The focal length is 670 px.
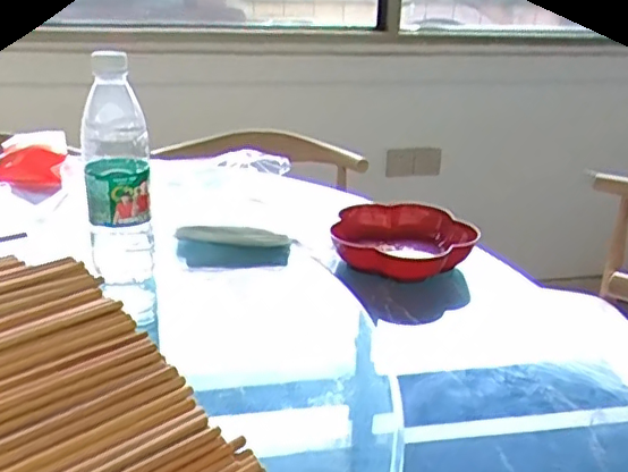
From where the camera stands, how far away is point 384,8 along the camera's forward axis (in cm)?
219.9

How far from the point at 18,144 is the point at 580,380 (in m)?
0.872

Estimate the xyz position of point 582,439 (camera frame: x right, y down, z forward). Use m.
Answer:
(0.212, 0.161, 0.531)

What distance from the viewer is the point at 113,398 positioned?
1.397ft

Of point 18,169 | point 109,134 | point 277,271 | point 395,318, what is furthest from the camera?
point 18,169

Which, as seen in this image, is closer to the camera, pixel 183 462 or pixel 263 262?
pixel 183 462

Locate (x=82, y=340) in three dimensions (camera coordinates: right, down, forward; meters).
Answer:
(-0.166, 0.075, 0.480)

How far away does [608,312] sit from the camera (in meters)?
1.518

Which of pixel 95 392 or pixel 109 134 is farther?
pixel 109 134

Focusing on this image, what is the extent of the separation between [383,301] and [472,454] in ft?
0.884

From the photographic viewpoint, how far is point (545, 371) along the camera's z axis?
0.609 meters

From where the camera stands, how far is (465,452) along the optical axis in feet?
1.674

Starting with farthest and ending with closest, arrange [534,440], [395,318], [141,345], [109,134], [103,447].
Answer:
1. [395,318]
2. [109,134]
3. [534,440]
4. [141,345]
5. [103,447]

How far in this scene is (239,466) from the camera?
1.350ft

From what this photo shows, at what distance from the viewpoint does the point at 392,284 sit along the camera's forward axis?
76.6 centimetres

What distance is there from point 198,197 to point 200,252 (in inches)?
6.18

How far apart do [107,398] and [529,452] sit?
1.047ft

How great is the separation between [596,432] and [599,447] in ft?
0.064

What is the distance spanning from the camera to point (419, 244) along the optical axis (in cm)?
88.2

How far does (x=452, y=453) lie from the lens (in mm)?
509

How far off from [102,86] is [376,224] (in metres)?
0.400

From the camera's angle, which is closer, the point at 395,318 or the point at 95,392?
the point at 95,392

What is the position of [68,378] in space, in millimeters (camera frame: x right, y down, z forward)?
(-158, 91, 432)
